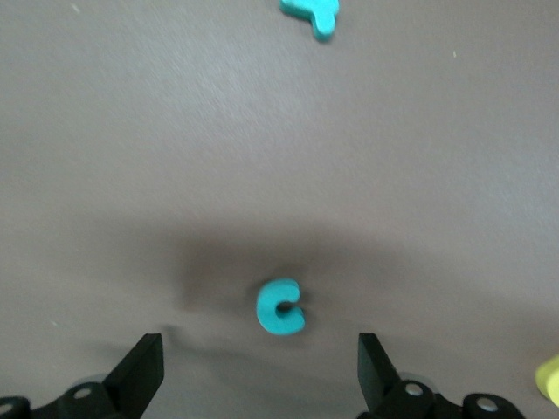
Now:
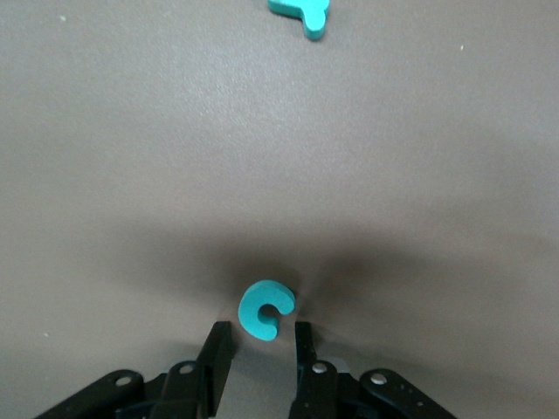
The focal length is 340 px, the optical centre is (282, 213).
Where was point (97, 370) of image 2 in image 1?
[104, 358]
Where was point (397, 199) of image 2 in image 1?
[395, 192]
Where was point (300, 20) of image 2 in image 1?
[310, 22]
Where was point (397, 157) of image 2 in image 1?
[396, 153]
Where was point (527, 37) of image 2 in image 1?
[511, 47]
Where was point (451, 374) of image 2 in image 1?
[440, 352]
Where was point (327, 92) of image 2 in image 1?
[333, 91]
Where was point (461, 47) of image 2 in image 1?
[454, 54]
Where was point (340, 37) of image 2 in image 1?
[346, 39]
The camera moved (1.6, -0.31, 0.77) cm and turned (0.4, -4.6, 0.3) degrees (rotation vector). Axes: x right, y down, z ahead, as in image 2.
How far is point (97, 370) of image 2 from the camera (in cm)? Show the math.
Same point in image 1: (104, 358)
Lens distortion: small
With the camera's turn undone = (104, 358) rotated by (-0.4, 4.6, -0.3) degrees = (138, 356)
Shift in x = 138 - 97 = 41 px
Pixels from centre = 138 - 282 = -144 px
Depth = (focal length * move right - pixels from centre * move ahead) / shift = (340 * 1.6 - (-144) * 0.77) / 41 = (544 - (-110.88)) / 41 = 654.88 / 41 = 16.0 cm
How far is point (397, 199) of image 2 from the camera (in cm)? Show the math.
Same point in image 1: (395, 192)
Lens distortion: small
With the camera's turn undone = (395, 192) rotated by (-0.4, 4.6, -0.3) degrees = (426, 193)
Shift in x = 426 - 397 = 29 px
Pixels from centre = 426 - 282 = 144 px
Depth = (focal length * move right - pixels from centre * move ahead) / shift = (340 * 1.6 - 144 * 0.77) / 29 = (544 - 110.88) / 29 = 433.12 / 29 = 14.9 cm
